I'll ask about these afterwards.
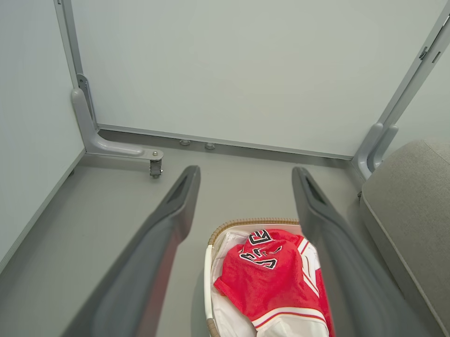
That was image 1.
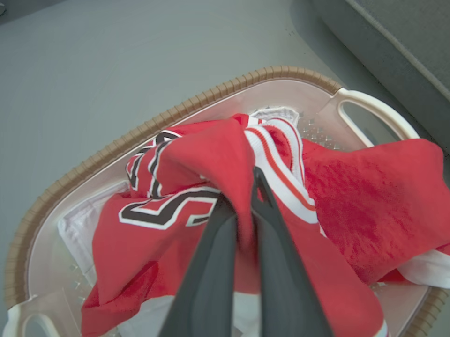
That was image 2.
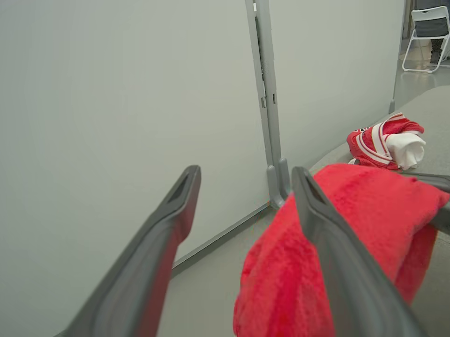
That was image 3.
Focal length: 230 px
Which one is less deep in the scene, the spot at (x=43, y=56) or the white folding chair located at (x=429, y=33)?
the spot at (x=43, y=56)
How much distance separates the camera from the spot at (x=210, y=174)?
28.9in
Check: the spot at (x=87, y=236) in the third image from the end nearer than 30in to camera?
yep
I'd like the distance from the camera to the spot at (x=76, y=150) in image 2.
12.8in
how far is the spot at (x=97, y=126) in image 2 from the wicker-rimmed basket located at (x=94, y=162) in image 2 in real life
7.7in
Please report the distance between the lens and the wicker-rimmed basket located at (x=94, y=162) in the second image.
6.8in
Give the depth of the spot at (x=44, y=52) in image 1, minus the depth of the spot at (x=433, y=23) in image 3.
-70.6in
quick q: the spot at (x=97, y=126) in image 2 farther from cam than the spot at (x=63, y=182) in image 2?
yep
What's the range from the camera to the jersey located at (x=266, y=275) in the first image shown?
16.0in
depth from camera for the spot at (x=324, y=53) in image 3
33.4in
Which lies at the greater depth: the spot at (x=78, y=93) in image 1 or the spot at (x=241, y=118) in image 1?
the spot at (x=241, y=118) in image 1
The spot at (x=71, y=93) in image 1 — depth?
21.6in
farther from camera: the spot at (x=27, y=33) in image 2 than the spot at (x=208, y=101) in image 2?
yep
